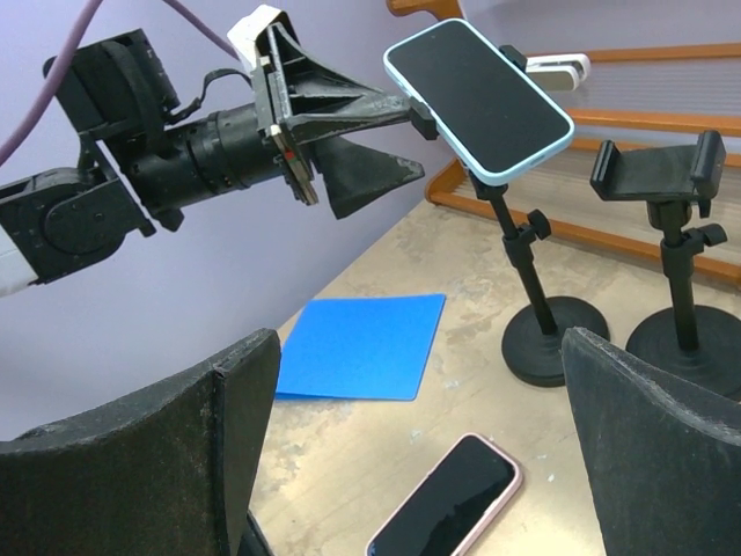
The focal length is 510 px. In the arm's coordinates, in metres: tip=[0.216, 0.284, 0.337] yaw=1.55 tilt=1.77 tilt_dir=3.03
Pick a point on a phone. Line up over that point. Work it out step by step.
Phone: pixel (504, 124)
Where the gripper would land: below the image
Error right in the image ≈ 0.040 m
Error up in the image ≈ 0.227 m
Image right, in the arm's axes = (cos(yaw), sin(yaw)) = (cos(1.55), sin(1.55)) = (0.021, 1.000)
Image up, in the arm's axes = (-sin(yaw), cos(yaw)) = (-1.000, 0.021)
Move = error right × image right + error up × image up = 0.040 × (0.021, 1.000) + 0.227 × (-1.000, 0.021) = (-0.226, 0.045) m
Goal = tip + move = (0.216, 0.284) + (-0.226, 0.045) = (-0.010, 0.329) m
Length of the move = √((-0.226)² + 0.045²) = 0.230 m
Lined up already (within 0.02 m)? 0.230 ≥ 0.02, so no
